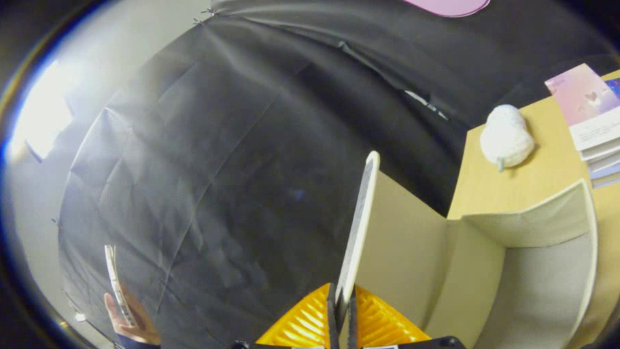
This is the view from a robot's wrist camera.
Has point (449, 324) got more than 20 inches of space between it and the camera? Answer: no
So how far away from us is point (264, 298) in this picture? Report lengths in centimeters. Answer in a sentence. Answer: Point (264, 298) appears at a camera distance of 52.9 centimeters.
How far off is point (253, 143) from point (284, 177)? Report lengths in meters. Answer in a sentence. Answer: The vector from point (284, 177) to point (253, 143) has a length of 0.164 meters.
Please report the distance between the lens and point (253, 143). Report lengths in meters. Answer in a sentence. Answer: The range from the camera to point (253, 143) is 0.688 meters.
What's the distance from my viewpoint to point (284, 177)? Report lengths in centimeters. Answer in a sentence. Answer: The z-distance from the camera to point (284, 177) is 66.1 centimeters.
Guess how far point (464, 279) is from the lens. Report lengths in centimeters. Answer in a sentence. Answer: The distance between the lens and point (464, 279) is 21.6 centimeters.
